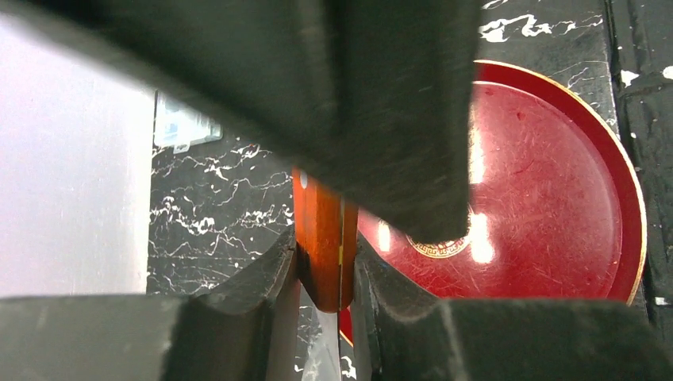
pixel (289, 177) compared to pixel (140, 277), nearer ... pixel (289, 177)
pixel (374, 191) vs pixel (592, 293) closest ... pixel (374, 191)
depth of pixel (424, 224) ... 66 millimeters
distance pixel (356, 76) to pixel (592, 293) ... 302 millimeters
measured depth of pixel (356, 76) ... 53 millimeters
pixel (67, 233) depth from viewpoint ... 560 millimeters
